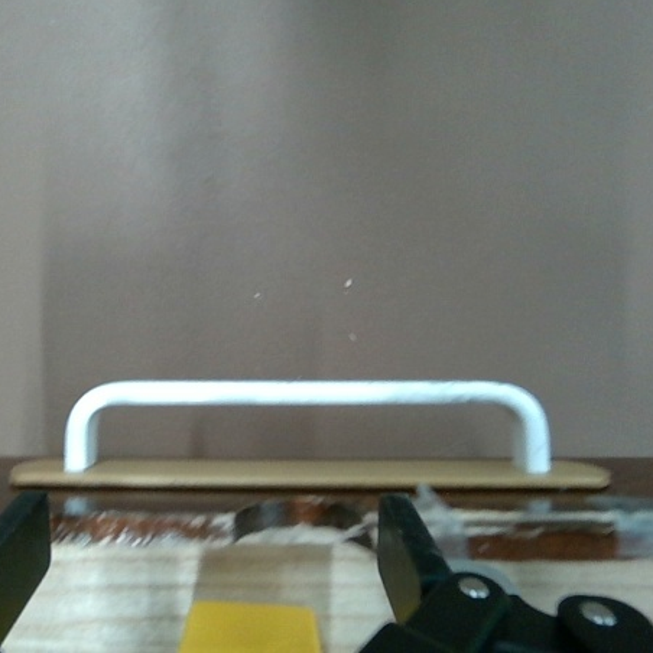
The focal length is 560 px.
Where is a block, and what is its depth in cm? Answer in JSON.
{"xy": [252, 629], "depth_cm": 21.8}
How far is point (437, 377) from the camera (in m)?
0.34
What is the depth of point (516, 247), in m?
0.34
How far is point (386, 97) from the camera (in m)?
0.34
